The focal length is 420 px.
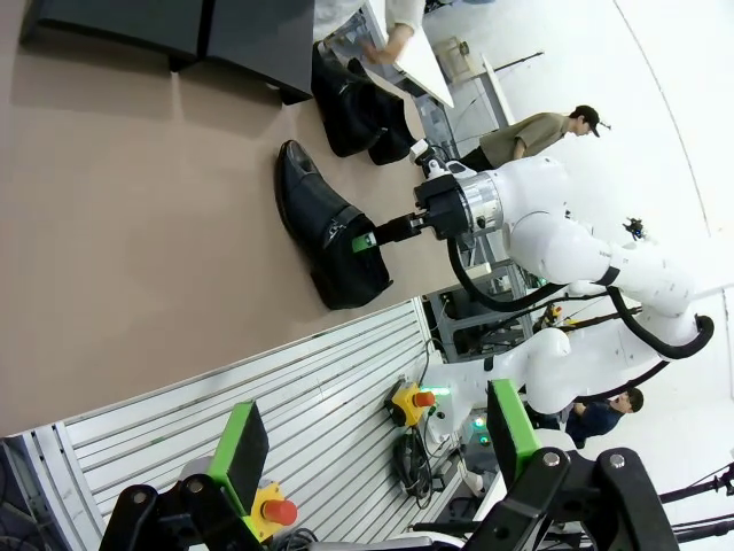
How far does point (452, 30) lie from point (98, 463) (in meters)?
5.10

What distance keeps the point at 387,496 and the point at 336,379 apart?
0.31 m

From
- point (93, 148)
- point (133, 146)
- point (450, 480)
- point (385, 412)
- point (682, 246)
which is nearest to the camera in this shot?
point (93, 148)

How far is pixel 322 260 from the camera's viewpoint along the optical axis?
586mm

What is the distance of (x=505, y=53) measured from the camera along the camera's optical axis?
12.740 ft

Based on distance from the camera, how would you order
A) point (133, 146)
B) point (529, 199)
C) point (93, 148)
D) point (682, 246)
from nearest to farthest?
point (93, 148) < point (133, 146) < point (529, 199) < point (682, 246)

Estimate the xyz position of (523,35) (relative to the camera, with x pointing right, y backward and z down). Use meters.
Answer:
(1.657, -3.726, -2.654)

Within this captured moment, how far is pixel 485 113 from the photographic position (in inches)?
170.50

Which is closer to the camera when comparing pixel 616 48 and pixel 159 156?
pixel 159 156

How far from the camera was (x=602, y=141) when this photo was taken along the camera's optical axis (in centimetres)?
344.5

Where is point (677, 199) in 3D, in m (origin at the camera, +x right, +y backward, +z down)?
(2.884, -3.105, -0.777)

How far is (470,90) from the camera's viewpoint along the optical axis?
438.8cm

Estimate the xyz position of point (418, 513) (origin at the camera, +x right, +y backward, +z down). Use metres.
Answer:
(0.122, -0.928, 0.577)

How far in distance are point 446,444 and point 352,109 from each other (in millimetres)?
909

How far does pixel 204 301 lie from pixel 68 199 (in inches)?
7.50

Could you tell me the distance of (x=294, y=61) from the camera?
0.57 metres

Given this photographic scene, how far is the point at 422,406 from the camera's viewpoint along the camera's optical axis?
0.93 meters

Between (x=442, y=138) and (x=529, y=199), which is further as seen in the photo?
(x=442, y=138)

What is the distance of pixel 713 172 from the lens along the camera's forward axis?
284.5 cm

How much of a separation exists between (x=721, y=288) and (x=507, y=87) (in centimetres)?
298.0

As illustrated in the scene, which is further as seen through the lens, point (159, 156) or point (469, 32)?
point (469, 32)

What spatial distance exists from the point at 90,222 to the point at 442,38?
4989 millimetres

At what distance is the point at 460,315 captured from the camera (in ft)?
9.72
